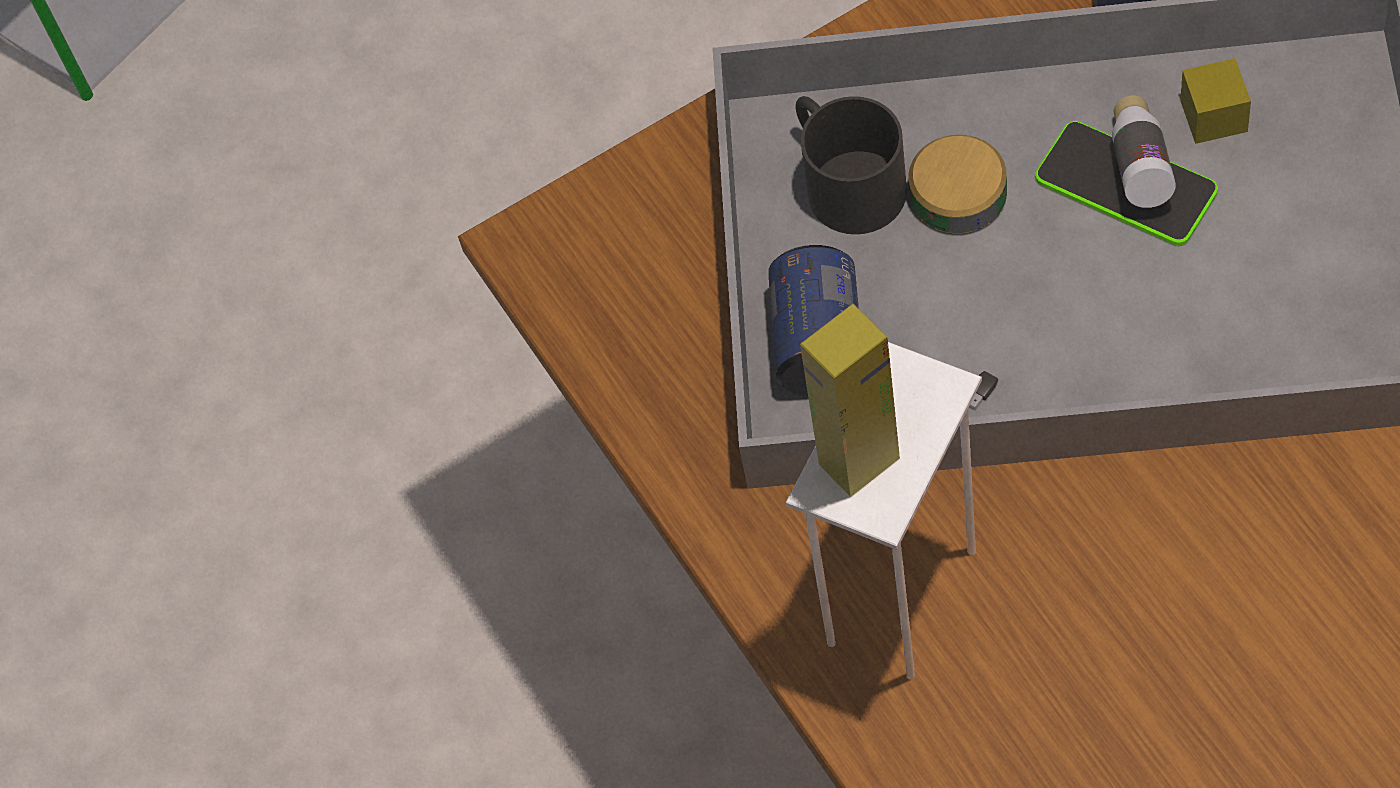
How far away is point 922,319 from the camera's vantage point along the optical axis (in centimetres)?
244.2

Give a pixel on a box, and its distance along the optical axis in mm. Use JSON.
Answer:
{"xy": [851, 399], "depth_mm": 1946}

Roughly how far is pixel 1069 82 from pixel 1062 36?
0.156ft

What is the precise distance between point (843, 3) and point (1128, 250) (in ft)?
3.400

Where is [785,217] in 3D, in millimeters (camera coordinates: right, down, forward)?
(75, -155, 2506)

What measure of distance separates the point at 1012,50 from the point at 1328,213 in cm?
31.3

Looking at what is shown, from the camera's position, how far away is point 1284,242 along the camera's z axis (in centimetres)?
243.9

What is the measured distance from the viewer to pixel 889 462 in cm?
206.3

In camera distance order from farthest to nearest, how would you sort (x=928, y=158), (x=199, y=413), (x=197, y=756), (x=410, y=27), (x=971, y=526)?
(x=410, y=27), (x=199, y=413), (x=197, y=756), (x=928, y=158), (x=971, y=526)

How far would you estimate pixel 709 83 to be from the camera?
3.375 meters

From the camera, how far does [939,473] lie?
93.40 inches

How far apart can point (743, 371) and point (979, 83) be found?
383 millimetres

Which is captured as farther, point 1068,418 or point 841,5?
point 841,5

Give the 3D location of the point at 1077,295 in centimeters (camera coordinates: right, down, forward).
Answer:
(32.3, -8.4, 243.6)

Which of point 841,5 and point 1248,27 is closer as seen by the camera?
point 1248,27

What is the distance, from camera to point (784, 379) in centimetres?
238.3

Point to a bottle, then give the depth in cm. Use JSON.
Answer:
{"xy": [1141, 154], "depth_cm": 242.0}

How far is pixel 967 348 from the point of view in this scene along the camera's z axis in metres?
2.423

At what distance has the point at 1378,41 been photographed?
8.293 feet
